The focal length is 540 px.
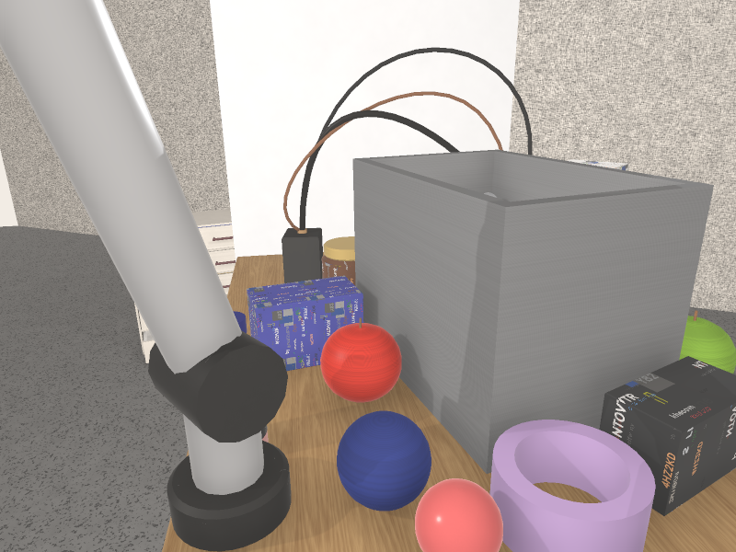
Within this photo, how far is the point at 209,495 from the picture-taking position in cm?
36.9

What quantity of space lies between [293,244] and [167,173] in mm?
479

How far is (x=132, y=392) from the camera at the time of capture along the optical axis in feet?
6.874

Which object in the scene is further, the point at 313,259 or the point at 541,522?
the point at 313,259

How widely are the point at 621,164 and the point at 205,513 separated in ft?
2.049

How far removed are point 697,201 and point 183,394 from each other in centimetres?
41.4

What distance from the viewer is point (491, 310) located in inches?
15.64

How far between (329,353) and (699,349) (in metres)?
0.350

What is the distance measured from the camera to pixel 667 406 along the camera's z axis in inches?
15.59

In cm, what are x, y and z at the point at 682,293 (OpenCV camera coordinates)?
(26.8, 1.5, 45.9)

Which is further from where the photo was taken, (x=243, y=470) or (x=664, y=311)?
(x=664, y=311)

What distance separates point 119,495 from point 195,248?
154.3 cm

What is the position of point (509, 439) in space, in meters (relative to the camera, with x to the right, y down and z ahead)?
(0.106, 0.122, 0.402)

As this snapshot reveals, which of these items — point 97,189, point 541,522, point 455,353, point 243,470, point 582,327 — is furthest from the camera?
point 455,353

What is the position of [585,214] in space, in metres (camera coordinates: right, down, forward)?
(0.159, -0.045, 0.392)

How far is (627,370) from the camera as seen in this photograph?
46.3 cm

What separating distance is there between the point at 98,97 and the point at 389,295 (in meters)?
0.373

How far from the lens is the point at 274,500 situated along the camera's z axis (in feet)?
1.225

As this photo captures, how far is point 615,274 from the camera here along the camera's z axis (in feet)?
1.387

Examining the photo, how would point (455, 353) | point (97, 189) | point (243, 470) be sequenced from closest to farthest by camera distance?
1. point (97, 189)
2. point (243, 470)
3. point (455, 353)

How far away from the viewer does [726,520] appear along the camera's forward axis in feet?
1.270

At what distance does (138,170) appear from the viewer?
275mm

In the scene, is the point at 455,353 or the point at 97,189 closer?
the point at 97,189
